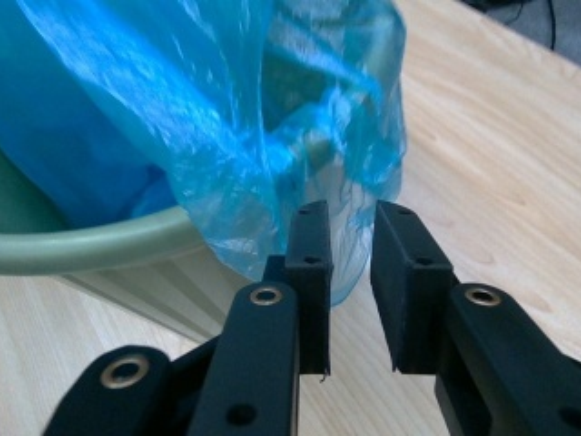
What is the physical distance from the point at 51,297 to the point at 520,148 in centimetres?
42.2

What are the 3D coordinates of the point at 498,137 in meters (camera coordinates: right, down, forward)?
(0.197, -0.076, 0.361)

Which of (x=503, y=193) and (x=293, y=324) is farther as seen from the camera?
(x=503, y=193)

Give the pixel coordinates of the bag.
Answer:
[200,109]

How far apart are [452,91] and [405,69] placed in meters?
0.057

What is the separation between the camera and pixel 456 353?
71 millimetres

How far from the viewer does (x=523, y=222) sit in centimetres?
31.3

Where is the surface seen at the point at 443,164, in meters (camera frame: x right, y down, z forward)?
(0.140, -0.049, 0.351)

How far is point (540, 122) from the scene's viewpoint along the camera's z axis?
0.366 metres

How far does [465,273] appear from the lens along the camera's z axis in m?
0.295

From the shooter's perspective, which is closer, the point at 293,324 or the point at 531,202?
the point at 293,324

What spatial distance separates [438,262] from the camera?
2.97 inches

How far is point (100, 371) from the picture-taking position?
5.9 centimetres

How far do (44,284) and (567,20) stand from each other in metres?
1.771

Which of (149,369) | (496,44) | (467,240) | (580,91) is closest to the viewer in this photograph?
(149,369)

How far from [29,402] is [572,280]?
1.313 feet

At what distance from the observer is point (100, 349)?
0.294 m

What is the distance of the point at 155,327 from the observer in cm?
29.7
